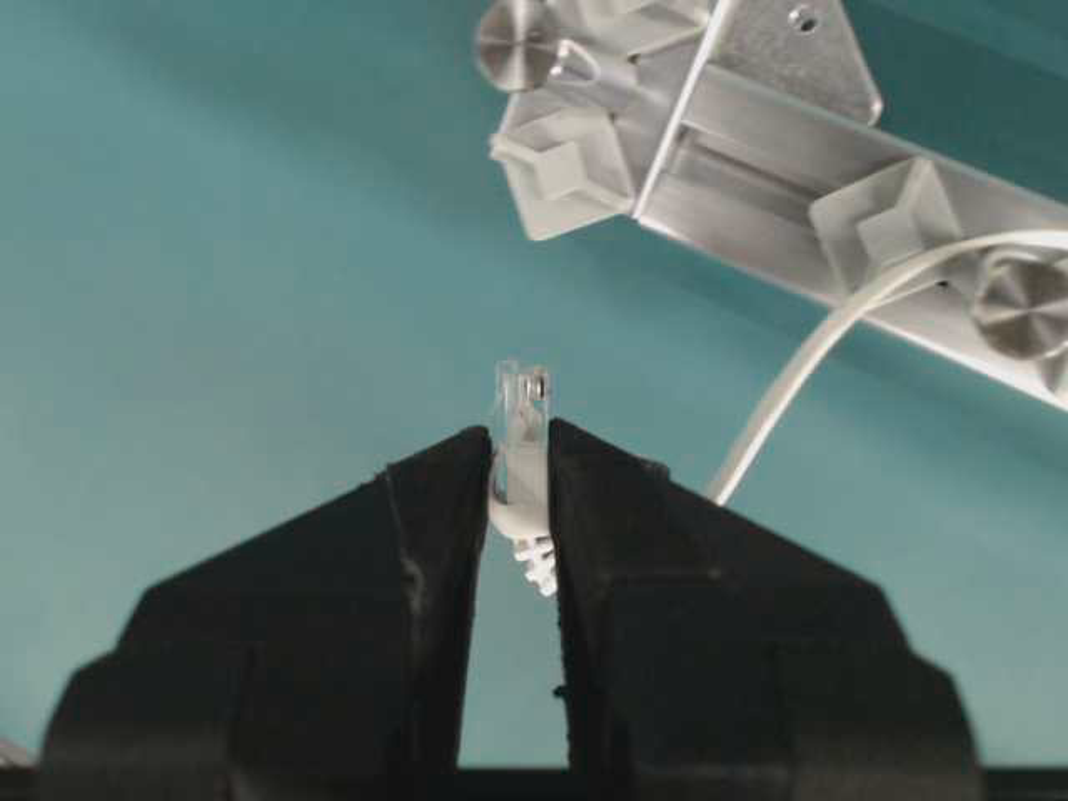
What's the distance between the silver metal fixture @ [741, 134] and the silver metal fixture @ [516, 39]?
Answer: Measured in 3D, the distance from the silver metal fixture @ [741, 134] to the silver metal fixture @ [516, 39] is 60 millimeters.
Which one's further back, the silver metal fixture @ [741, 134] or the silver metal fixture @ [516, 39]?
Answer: From the camera's viewpoint, the farther of the silver metal fixture @ [741, 134] and the silver metal fixture @ [516, 39] is the silver metal fixture @ [741, 134].
